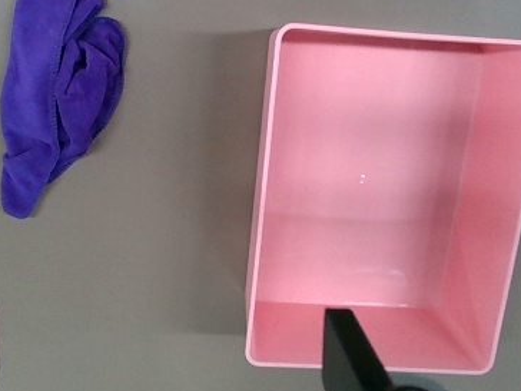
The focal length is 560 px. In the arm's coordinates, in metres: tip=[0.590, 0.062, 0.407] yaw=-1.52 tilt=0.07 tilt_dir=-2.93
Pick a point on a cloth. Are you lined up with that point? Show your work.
Cloth: pixel (66, 56)
Spot straight below the gripper: (183, 100)
Offset right in the image ≈ -0.109 m
Offset up in the image ≈ 0.050 m
Image right, in the arm's axes = (cos(yaw), sin(yaw)) = (cos(-1.52), sin(-1.52)) = (0.051, -0.999)
Image up, in the arm's axes = (-sin(yaw), cos(yaw)) = (0.999, 0.051)
Move = offset right × image right + offset up × image up = -0.109 × (0.051, -0.999) + 0.050 × (0.999, 0.051) = (0.044, 0.111) m
Goal = tip + move = (0.590, 0.062) + (0.044, 0.111) = (0.634, 0.173) m
Distance to move = √(0.044² + 0.111²) = 0.119 m
Lined up (within 0.02 m)? 0.119 ≥ 0.02, so no
